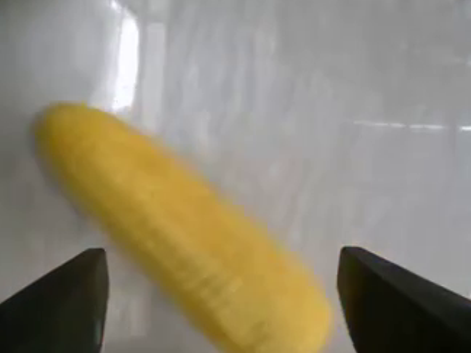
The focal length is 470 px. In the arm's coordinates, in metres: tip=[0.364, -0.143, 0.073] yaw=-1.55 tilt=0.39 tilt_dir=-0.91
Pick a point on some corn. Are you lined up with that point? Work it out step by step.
Corn: at (182, 259)
Going straight down, the gripper lands at: (159, 225)
Gap right in the picture ≈ 0.009 m
Gap up in the picture ≈ -0.012 m
Picture right, in the arm's axes = (cos(yaw), sin(yaw)) = (cos(-1.55), sin(-1.55)) = (0.021, -1.000)
Picture up, in the arm's axes = (-sin(yaw), cos(yaw)) = (1.000, 0.021)
Move = gap right * picture right + gap up * picture up = 0.009 * (0.021, -1.000) + (-0.012) * (1.000, 0.021) = (-0.012, -0.009) m
Target = tip + move = (0.364, -0.143) + (-0.012, -0.009) = (0.352, -0.152) m
Length of the move = sqrt((-0.012)^2 + (-0.009)^2) = 0.015 m
Lined up (within 0.02 m)? 0.015 < 0.02, so yes
